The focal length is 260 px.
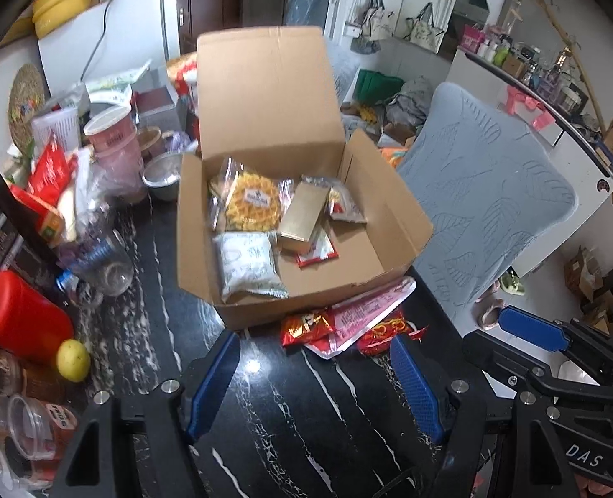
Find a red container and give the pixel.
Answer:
(25, 318)

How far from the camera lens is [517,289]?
3.939 feet

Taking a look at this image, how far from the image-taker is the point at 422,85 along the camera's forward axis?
1499mm

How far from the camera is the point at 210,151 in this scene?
13.40 inches

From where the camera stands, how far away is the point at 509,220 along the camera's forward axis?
1.481ft

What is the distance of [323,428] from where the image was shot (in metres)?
0.239

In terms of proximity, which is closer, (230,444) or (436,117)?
(230,444)

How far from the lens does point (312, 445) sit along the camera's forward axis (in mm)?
226

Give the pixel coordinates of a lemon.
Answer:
(73, 360)

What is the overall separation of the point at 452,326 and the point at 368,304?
0.152 metres

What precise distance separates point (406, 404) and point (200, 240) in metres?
0.311

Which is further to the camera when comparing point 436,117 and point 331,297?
point 436,117

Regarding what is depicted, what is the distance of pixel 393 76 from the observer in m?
1.735

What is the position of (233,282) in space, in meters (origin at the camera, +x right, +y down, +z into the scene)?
(-0.085, 0.038, 0.287)

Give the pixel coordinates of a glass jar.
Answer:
(105, 259)

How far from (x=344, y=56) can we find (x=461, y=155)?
0.357 meters

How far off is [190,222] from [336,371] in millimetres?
239

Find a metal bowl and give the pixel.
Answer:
(163, 177)

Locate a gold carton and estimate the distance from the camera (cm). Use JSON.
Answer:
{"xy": [305, 211], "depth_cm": 34.4}

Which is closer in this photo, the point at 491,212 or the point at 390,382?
the point at 390,382

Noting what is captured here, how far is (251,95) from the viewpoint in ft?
1.121

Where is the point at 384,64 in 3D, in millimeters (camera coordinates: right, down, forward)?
(641, -1569, 1681)

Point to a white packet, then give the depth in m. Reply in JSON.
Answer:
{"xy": [247, 261], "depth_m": 0.298}
